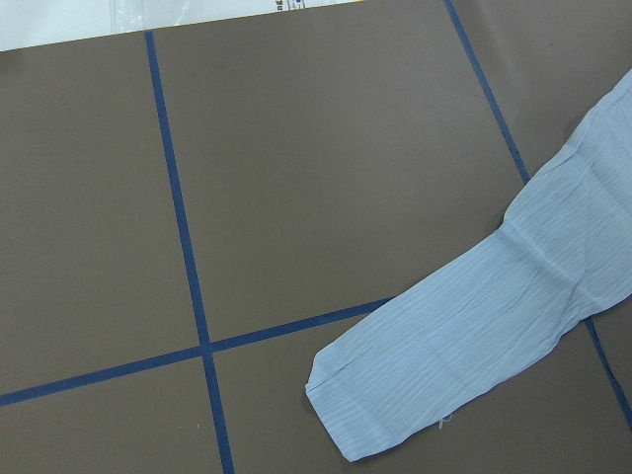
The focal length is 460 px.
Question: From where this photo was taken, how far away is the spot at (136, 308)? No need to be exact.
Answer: Close to 46 centimetres.

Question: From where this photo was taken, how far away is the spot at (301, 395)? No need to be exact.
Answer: Close to 45 centimetres.

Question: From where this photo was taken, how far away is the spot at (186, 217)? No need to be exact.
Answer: Close to 50 centimetres.

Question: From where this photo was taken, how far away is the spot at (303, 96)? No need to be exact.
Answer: Close to 56 centimetres.

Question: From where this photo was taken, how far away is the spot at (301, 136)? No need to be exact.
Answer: Close to 54 centimetres.

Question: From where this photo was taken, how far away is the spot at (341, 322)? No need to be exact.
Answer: Close to 48 centimetres.

